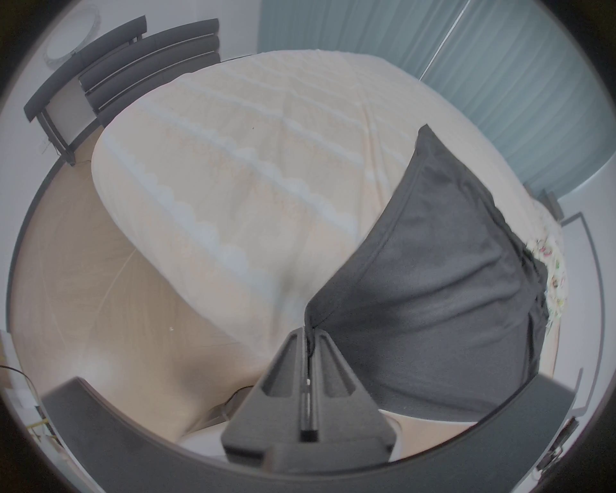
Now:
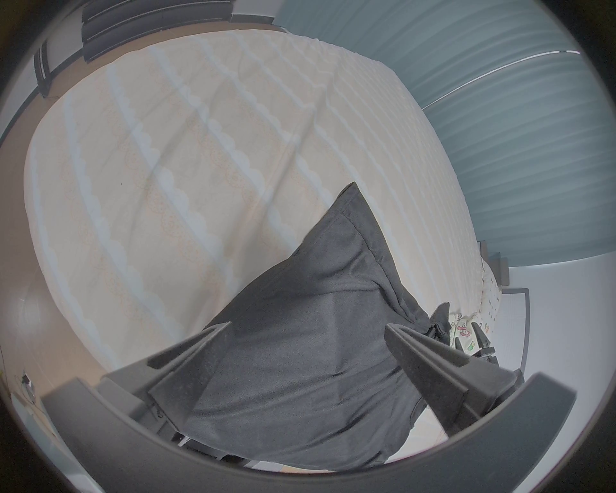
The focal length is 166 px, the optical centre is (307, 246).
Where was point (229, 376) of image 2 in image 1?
[415, 267]
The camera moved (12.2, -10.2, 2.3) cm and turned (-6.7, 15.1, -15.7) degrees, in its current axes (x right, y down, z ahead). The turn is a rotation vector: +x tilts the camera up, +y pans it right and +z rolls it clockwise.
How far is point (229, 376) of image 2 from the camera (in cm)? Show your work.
Same point in image 1: (415, 267)
Lens distortion: too large to triangulate
Depth ≈ 12.2 cm
